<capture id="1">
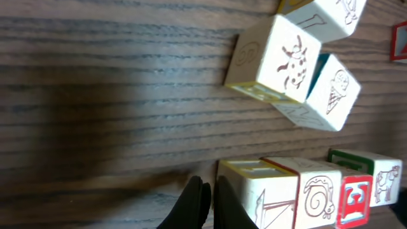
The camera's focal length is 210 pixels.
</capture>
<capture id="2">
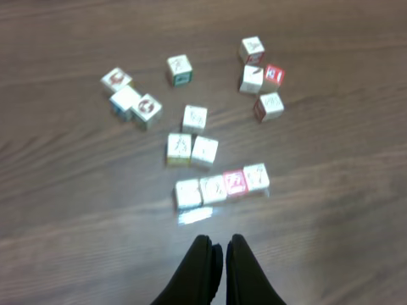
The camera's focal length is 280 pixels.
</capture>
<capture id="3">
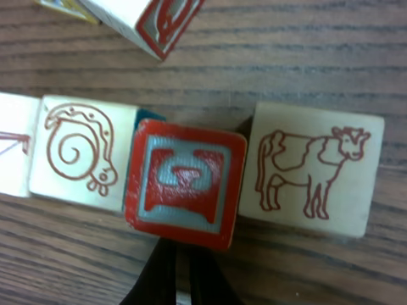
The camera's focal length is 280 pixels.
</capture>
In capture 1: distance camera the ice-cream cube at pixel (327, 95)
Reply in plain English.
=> By my estimate, the ice-cream cube at pixel (327, 95) is 0.102 m from the camera.
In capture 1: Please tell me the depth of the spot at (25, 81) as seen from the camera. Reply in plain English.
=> From where the picture was taken, the spot at (25, 81) is about 0.079 m away.
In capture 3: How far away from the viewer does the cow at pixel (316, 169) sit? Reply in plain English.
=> Measured from the camera, the cow at pixel (316, 169) is 0.067 m away.
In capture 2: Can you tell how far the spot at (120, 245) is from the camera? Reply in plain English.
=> Looking through the camera, the spot at (120, 245) is about 0.334 m away.
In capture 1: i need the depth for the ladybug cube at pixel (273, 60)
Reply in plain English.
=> Measured from the camera, the ladybug cube at pixel (273, 60) is 0.087 m away.
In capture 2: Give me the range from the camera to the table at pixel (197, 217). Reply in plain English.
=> The depth of the table at pixel (197, 217) is 0.359 m.
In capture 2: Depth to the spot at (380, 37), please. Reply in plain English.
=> The distance between the lens and the spot at (380, 37) is 0.545 m.
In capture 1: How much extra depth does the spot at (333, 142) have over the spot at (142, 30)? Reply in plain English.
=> The offset in depth of the spot at (333, 142) relative to the spot at (142, 30) is 0.057 m.
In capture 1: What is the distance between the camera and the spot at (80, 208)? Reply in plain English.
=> The camera sees the spot at (80, 208) at a depth of 0.090 m.
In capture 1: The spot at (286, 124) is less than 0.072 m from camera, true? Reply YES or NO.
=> NO
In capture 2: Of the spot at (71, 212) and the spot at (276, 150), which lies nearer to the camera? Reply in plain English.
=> Checking the spot at (71, 212) against the spot at (276, 150), the one with less depth is the spot at (71, 212).
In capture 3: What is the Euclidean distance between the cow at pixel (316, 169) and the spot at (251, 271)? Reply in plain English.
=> The distance of the cow at pixel (316, 169) from the spot at (251, 271) is about 0.051 m.
